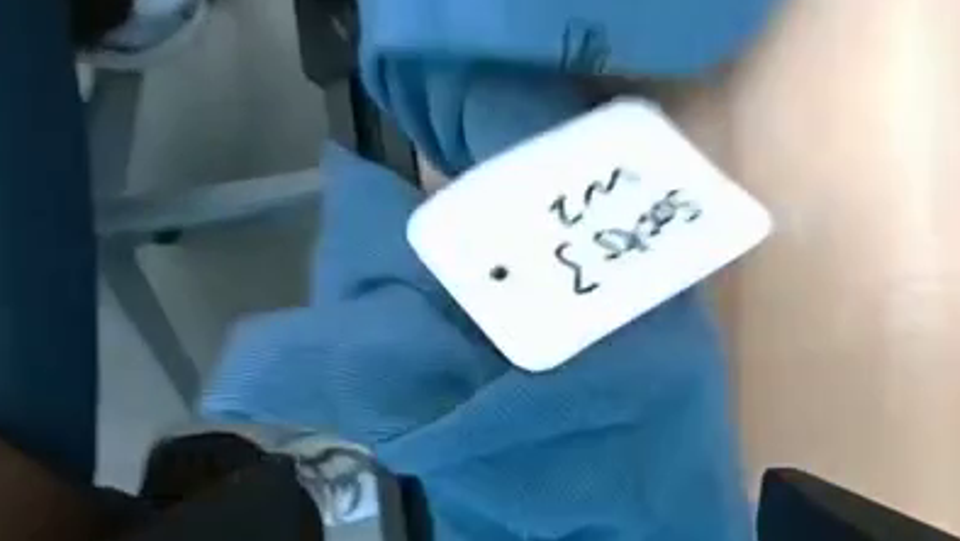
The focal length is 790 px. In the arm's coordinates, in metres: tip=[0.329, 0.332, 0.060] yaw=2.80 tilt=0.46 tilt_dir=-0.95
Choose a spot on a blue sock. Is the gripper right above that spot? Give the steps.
Blue sock: at (578, 478)
Where the gripper would land: (552, 479)
Gap right in the picture ≈ 0.003 m
Gap up in the picture ≈ 0.000 m
Picture right, in the arm's axes = (cos(yaw), sin(yaw)) = (cos(2.80), sin(2.80)) = (-0.942, 0.335)
Picture up, in the arm's axes = (-sin(yaw), cos(yaw)) = (-0.335, -0.942)
Move = gap right * picture right + gap up * picture up = 0.003 * (-0.942, 0.335) + 0.000 * (-0.335, -0.942) = (-0.003, 0.001) m
Target = tip + move = (0.329, 0.332) + (-0.003, 0.001) = (0.326, 0.333) m
Distance to move = sqrt((-0.003)^2 + 0.001^2) = 0.003 m
Lined up (within 0.02 m)? 0.003 < 0.02, so yes
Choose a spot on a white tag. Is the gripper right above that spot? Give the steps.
White tag: at (590, 235)
Where the gripper would land: (552, 479)
Gap right in the picture ≈ 0.003 m
Gap up in the picture ≈ 0.036 m
Picture right, in the arm's axes = (cos(yaw), sin(yaw)) = (cos(2.80), sin(2.80)) = (-0.942, 0.335)
Picture up, in the arm's axes = (-sin(yaw), cos(yaw)) = (-0.335, -0.942)
Move = gap right * picture right + gap up * picture up = 0.003 * (-0.942, 0.335) + 0.036 * (-0.335, -0.942) = (-0.015, -0.033) m
Target = tip + move = (0.329, 0.332) + (-0.015, -0.033) = (0.314, 0.299) m
Distance to move = sqrt((-0.015)^2 + (-0.033)^2) = 0.036 m
Lined up (within 0.02 m)? 0.036 >= 0.02, so no
